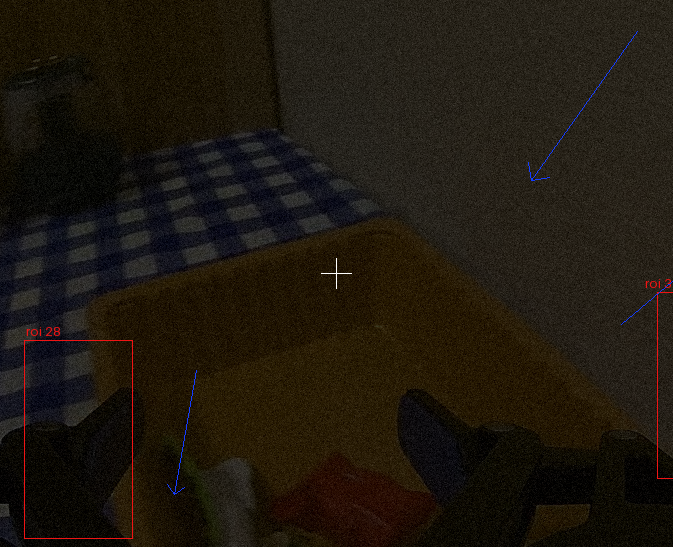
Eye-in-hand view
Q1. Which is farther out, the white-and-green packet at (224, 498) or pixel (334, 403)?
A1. pixel (334, 403)

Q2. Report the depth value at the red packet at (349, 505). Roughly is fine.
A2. approx. 237 mm

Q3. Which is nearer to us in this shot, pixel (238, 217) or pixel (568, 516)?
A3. pixel (568, 516)

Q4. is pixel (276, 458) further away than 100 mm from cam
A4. yes

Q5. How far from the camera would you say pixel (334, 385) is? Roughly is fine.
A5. approx. 346 mm

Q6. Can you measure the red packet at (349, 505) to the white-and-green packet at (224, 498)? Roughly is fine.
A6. approx. 56 mm

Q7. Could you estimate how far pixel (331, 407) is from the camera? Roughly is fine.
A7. approx. 331 mm

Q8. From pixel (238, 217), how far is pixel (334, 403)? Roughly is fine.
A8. approx. 262 mm

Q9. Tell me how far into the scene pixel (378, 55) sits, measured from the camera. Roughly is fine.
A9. approx. 471 mm

